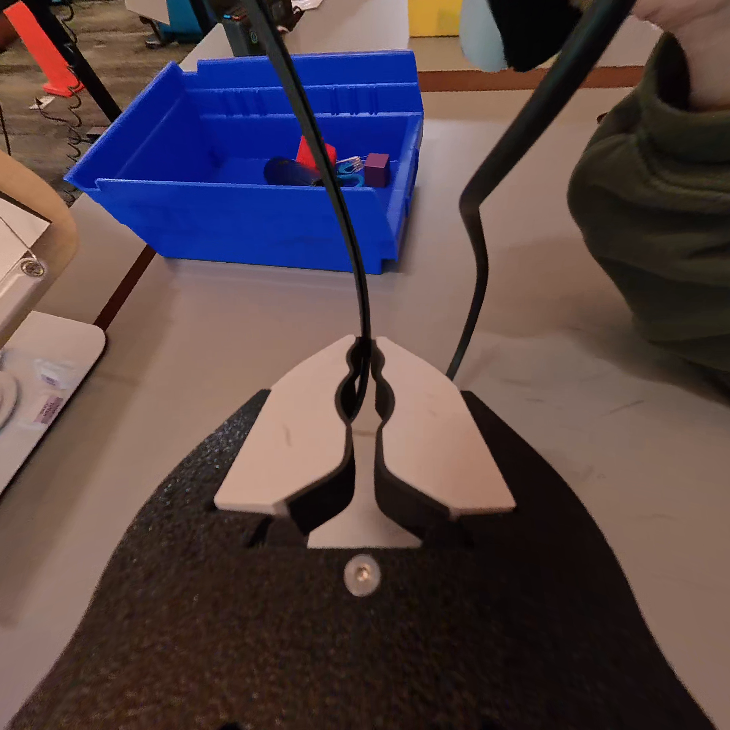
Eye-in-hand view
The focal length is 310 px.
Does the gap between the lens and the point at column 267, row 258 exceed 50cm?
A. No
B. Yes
A. No
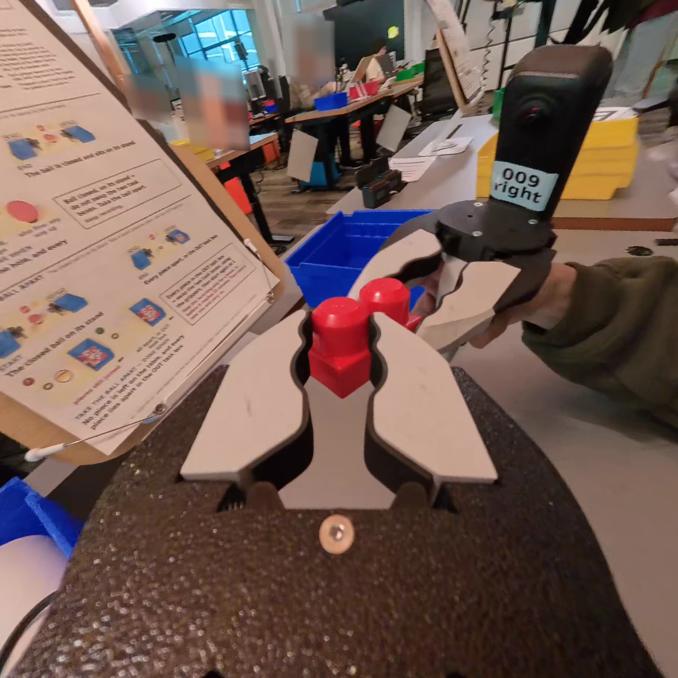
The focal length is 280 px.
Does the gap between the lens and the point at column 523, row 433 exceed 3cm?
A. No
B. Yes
B. Yes
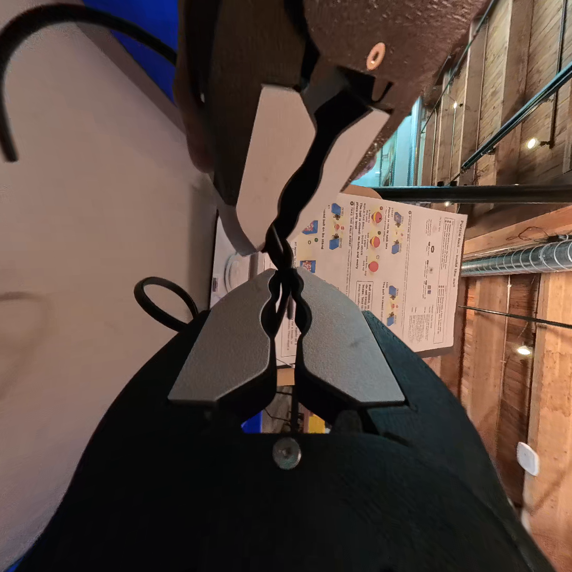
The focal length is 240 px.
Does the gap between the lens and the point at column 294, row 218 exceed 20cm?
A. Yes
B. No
B. No
